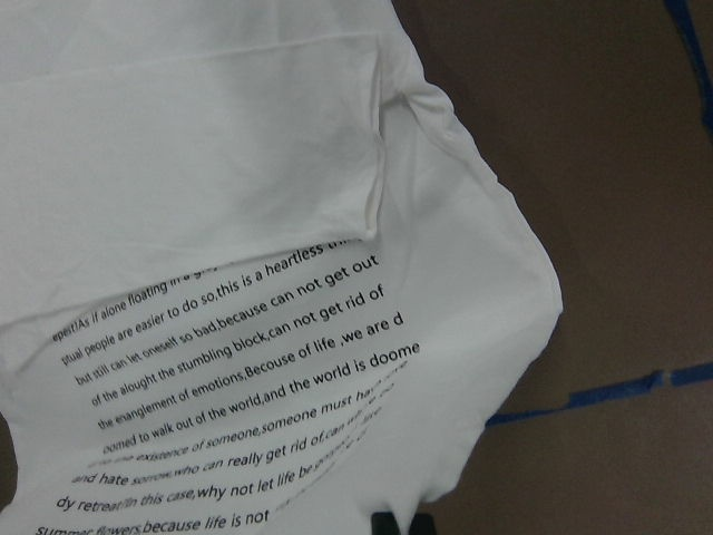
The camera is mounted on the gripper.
Based on this photo, what's the distance between the surface at 683,46 and the surface at 540,388 (inches)? No need to be exact. Answer in a sentence.
In the real scene, the surface at 683,46 and the surface at 540,388 are separated by 8in, point to point.
Looking at this photo, what's the depth of the surface at 638,404 (inches)? No need to be exact. Answer in a sentence.
The estimated depth of the surface at 638,404 from the camera is 13in.
Is the surface at 48,352 at less than 30in from the camera?
Yes
Give me the depth of the surface at 322,77. Give it in inches. No need to be exact. Answer in a sentence.
The camera sees the surface at 322,77 at a depth of 13in.
In terms of distance from the camera, does the surface at 540,388 exceed the surface at 683,46?
Yes
From the camera's viewpoint, is the surface at 491,132 closer in than the surface at 68,371?
Yes
